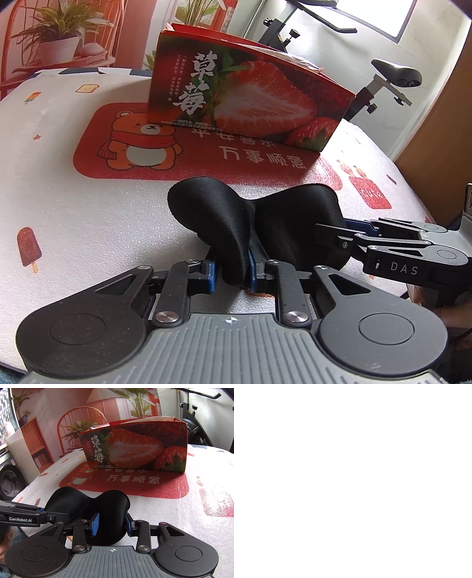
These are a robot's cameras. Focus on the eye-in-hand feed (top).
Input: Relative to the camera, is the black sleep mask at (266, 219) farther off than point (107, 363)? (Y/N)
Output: Y
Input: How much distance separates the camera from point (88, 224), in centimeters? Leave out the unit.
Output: 15.6
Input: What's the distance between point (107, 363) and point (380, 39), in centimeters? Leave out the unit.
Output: 141.8
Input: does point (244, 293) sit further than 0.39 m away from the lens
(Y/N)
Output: N
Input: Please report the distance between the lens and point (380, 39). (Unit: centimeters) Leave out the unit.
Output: 74.2
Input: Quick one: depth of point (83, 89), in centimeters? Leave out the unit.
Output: 30.0
